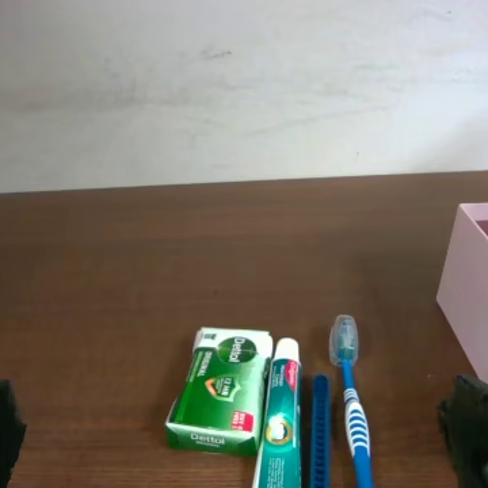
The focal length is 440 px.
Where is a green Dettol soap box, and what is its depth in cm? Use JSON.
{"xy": [217, 408], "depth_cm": 26.7}
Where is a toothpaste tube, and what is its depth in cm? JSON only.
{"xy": [278, 466], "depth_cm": 24.7}
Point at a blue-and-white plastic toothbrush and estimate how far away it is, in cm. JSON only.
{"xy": [344, 332], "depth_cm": 32.5}
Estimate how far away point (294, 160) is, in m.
0.62
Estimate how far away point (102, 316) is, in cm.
39.4
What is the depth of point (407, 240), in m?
0.47
